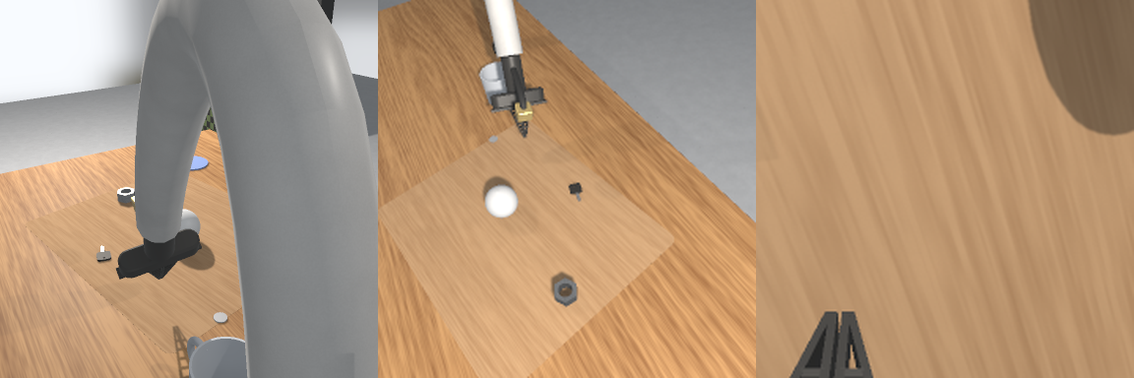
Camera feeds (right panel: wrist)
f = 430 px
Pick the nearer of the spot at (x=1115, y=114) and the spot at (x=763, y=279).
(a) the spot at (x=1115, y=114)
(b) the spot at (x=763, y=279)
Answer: b
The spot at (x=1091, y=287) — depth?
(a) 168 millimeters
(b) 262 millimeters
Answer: a
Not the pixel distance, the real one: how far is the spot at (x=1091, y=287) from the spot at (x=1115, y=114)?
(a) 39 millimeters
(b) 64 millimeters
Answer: b
